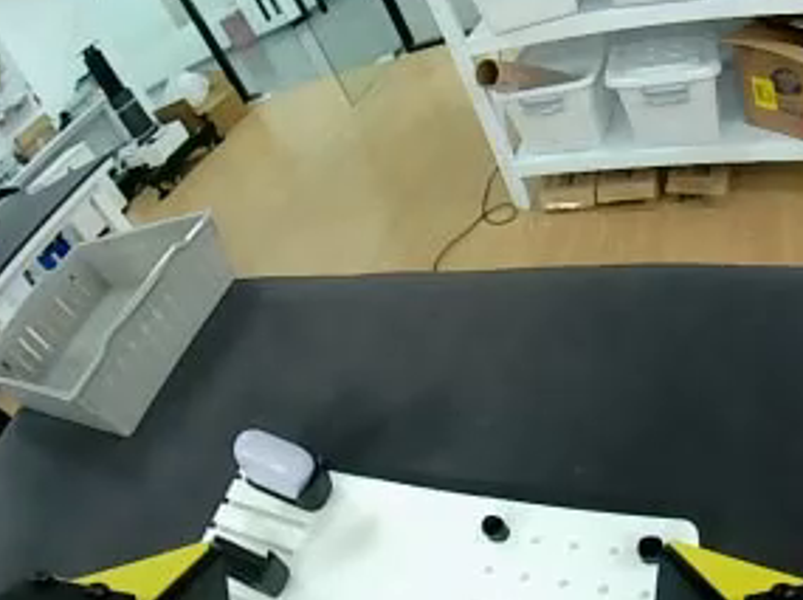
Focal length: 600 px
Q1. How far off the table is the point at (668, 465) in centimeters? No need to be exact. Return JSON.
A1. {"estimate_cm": 0}

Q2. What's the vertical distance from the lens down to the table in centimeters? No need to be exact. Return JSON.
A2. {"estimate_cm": 27}

